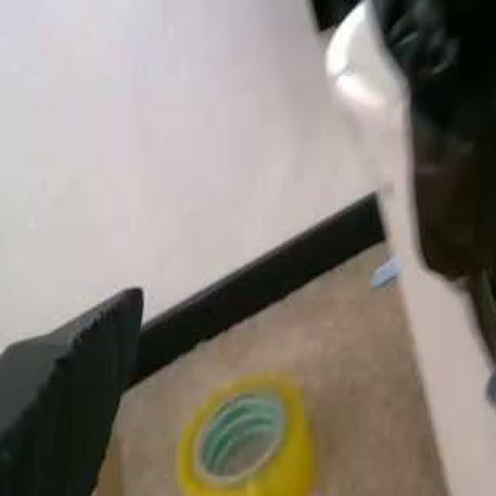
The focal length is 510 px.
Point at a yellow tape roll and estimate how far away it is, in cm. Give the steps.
Position in the image: (267, 479)
Endpoints: (184, 493), (309, 431)
Apparent size = sqrt((309 - 184)^2 + (493 - 431)^2) = 140 px
Actual size: about 11.3 cm
Depth = focal length * actual size / apparent size = 510 * 11.3 / 140 = 41.2 cm
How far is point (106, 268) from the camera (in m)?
0.56
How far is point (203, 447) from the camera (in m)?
0.46
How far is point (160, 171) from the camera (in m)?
0.55
